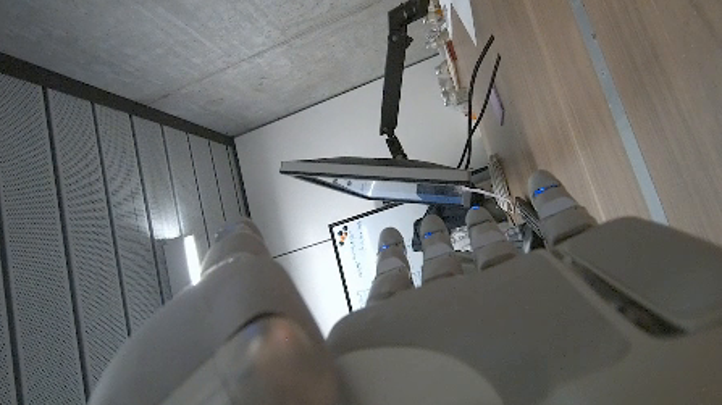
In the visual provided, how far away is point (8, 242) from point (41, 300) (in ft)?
0.666

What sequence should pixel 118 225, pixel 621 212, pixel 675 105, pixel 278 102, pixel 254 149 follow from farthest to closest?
pixel 254 149
pixel 278 102
pixel 118 225
pixel 621 212
pixel 675 105

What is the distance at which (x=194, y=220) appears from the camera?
2028 mm

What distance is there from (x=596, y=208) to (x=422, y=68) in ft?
6.894

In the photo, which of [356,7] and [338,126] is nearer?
[356,7]

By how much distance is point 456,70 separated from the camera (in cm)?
142.7

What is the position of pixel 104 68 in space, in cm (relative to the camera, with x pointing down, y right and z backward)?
(-54.0, -112.0, -156.8)

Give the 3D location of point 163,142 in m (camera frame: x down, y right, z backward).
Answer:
(-0.303, -1.077, -1.973)

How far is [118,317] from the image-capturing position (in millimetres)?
1483

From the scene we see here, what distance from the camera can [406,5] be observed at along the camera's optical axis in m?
0.848

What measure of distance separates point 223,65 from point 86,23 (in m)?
0.571

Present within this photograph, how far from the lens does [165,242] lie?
1797 mm

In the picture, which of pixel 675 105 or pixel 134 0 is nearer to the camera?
pixel 675 105

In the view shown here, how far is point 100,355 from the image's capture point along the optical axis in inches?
54.24

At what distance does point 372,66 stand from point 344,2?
2.116 ft

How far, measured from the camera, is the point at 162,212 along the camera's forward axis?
1836 mm

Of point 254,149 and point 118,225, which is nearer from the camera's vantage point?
point 118,225

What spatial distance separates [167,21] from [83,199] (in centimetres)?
74.1

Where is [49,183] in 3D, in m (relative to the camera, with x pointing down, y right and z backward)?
(-0.069, -1.173, -1.372)

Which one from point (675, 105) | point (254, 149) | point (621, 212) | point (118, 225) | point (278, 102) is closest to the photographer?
point (675, 105)

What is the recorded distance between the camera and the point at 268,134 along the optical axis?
253.5 cm

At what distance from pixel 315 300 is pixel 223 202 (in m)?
0.829

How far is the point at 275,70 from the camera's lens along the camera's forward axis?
1947mm
